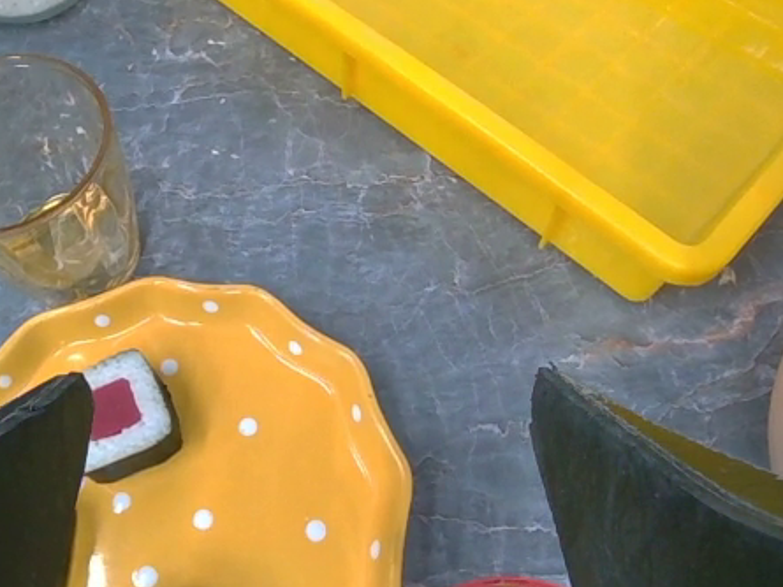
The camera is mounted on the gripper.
(1) Answer left or right: which side of the yellow tray near (622, 36) is the hand on in the photo?
Solution: left
(2) Hey, if someone wanted to slide the dotted yellow plate near (254, 528) so it lines up with the gripper, would they push it right or left in the photo?
Solution: right
(3) Quick one: in the image, is the yellow tray near (622, 36) down or up from the dotted yellow plate near (254, 528)?
Solution: up
